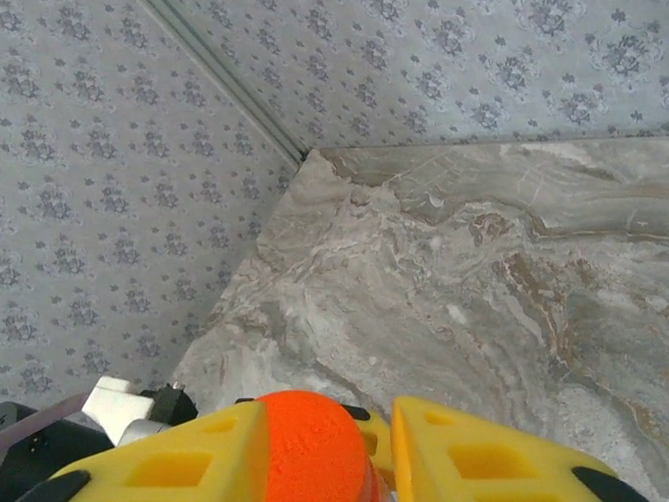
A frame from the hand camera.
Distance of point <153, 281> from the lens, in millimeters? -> It's roughly 782 mm from the lens.
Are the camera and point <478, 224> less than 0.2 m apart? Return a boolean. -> False
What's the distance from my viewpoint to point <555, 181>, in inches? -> Roughly 21.4 in from the viewpoint.
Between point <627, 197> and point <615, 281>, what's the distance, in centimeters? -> My estimate is 10.2 cm.
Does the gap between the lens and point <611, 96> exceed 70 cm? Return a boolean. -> False
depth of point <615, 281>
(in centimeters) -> I'd say 44.3 cm.
